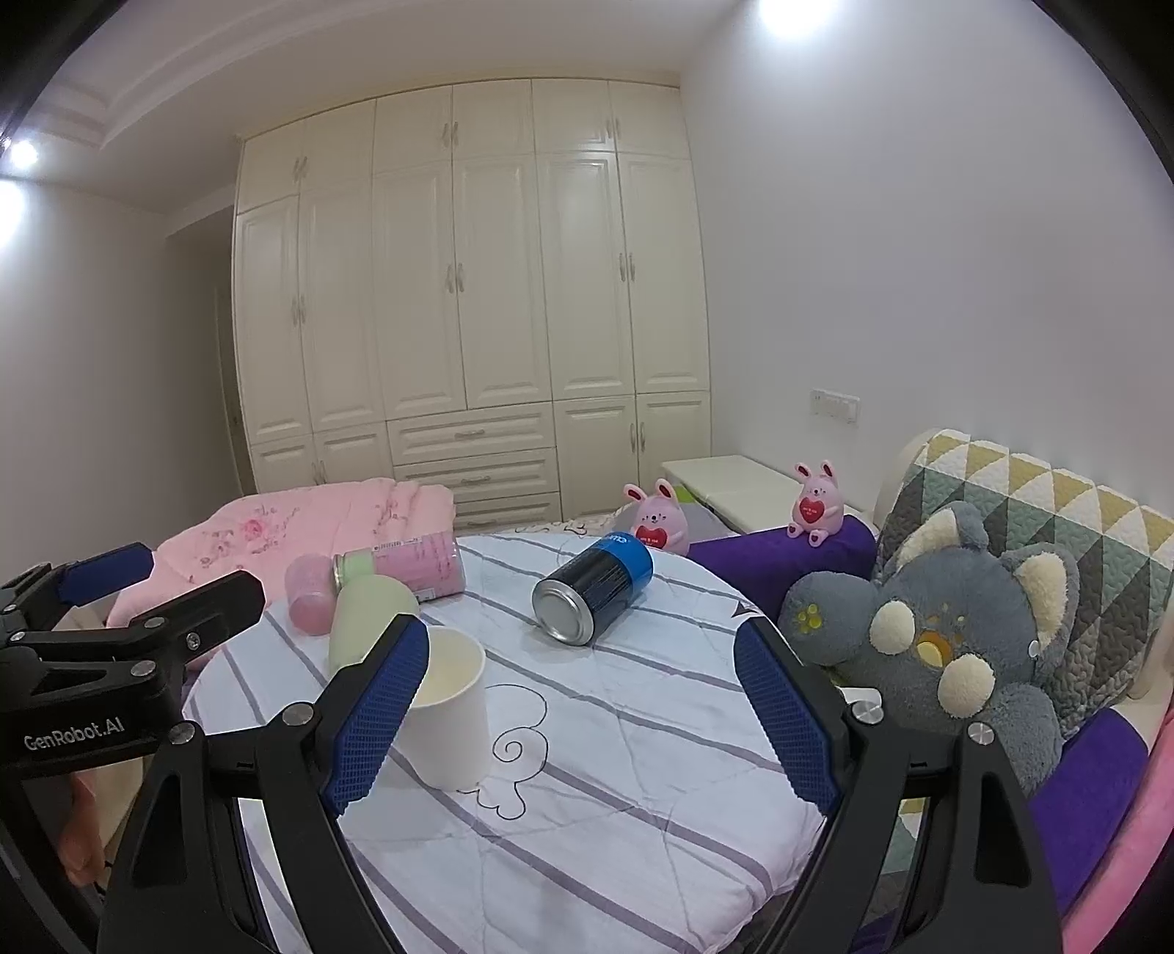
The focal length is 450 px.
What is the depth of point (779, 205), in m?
1.252
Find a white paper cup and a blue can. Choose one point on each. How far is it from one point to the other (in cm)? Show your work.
White paper cup: at (442, 737), depth ≈ 20.7 cm
Blue can: at (585, 594), depth ≈ 35.9 cm
Gap in the image plane ≈ 9.1 cm
Depth gap = 35.9 - 20.7 = 15.2 cm
Distance = sqrt(gap in the image plane^2 + depth gap^2) = sqrt(9.1^2 + 15.2^2) = 17.7 cm
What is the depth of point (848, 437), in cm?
120.7
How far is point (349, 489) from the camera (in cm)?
150.4
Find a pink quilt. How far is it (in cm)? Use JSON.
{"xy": [258, 534], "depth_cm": 107.7}
